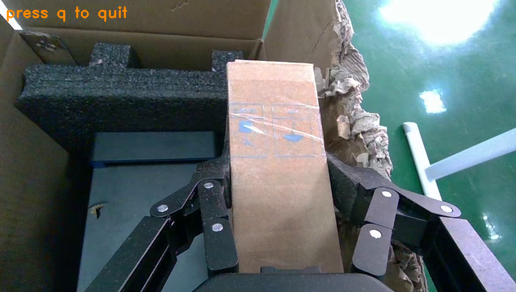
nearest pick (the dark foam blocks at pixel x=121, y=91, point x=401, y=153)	the dark foam blocks at pixel x=121, y=91
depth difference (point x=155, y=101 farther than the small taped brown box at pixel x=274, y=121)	6.7 inches
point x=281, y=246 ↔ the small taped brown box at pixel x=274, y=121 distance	2.5 inches
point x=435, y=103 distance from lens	55.9 inches
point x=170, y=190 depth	14.5 inches
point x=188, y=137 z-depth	15.0 inches
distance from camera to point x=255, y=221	5.0 inches
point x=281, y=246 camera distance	4.9 inches
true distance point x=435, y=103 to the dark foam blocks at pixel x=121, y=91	62.3 inches
